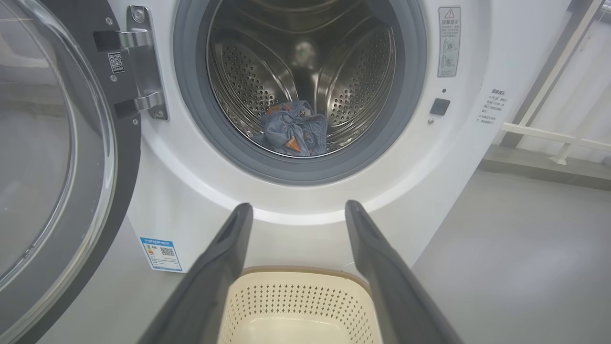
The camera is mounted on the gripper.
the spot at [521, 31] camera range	246 millimeters
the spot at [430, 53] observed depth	278 millimeters
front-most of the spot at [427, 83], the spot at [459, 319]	the spot at [427, 83]
